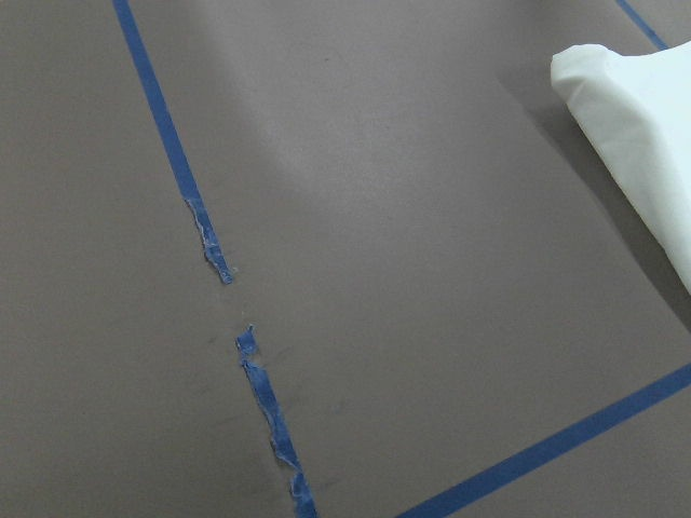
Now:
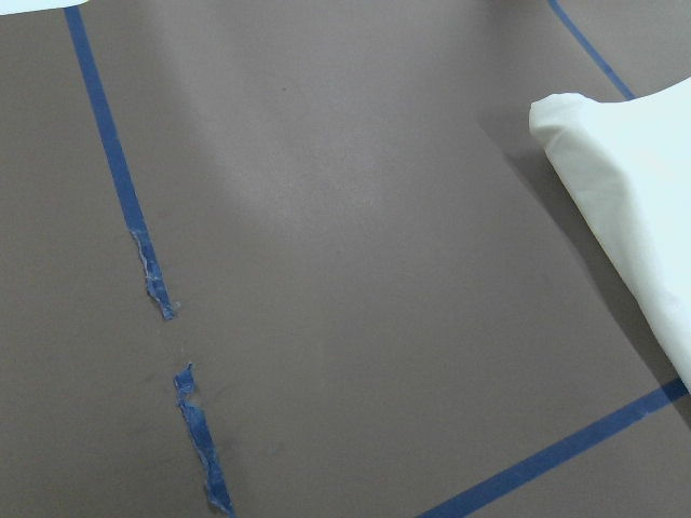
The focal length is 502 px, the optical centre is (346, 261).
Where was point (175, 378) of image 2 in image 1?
[237, 339]
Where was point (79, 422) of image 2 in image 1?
[148, 382]
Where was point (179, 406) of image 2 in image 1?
[243, 366]
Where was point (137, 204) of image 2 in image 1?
[190, 173]
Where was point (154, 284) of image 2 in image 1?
[212, 250]
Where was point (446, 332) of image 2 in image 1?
[499, 295]
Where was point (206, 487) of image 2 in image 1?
[273, 443]
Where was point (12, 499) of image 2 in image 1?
[88, 454]
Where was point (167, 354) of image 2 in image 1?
[228, 317]
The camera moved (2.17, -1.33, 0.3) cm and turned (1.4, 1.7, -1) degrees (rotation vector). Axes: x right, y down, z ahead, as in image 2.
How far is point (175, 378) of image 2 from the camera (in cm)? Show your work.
Same point in image 1: (237, 339)
Lens distortion: small
Corrected for the turn = (237, 339) rotated by (-1.4, -1.7, 1) degrees = (219, 350)
Parallax in x = 219 − 175 = 44 px
Pixels from centre = 219 − 346 = -127 px
Depth = (focal length × move right − pixels from centre × move ahead) / parallax = (502 × 2.17 − (-127) × 0.3) / 44 = (1089.34 − (-38.1)) / 44 = 1127.44 / 44 = 25.6 cm
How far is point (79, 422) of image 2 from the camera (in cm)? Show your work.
Same point in image 1: (148, 382)
Lens distortion: small
Corrected for the turn = (148, 382) rotated by (-1.4, -1.7, 1) degrees = (127, 393)
Parallax in x = 127 − 79 = 48 px
Pixels from centre = 127 − 346 = -219 px
Depth = (focal length × move right − pixels from centre × move ahead) / parallax = (502 × 2.17 − (-219) × 0.3) / 48 = (1089.34 − (-65.7)) / 48 = 1155.04 / 48 = 24.1 cm
